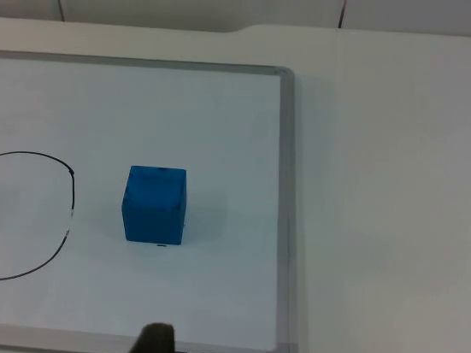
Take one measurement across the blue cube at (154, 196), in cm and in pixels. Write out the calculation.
Physical span ≈ 6.6 cm
Edge pixels: (151, 242), (156, 167)
Span in the image = √((156 − 151)² + (242 − 167)²) = 75 px
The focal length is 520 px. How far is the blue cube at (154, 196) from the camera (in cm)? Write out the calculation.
Distance from the camera = focal length × physical span / span in the image = 520 × 6.6 / 75 = 45.8 cm
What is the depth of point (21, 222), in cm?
48.4
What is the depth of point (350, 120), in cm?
58.3
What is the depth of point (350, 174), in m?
0.529
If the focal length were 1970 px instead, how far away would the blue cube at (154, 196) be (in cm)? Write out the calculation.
Distance from the camera = focal length × physical span / span in the image = 1970 × 6.6 / 75 = 173.4 cm
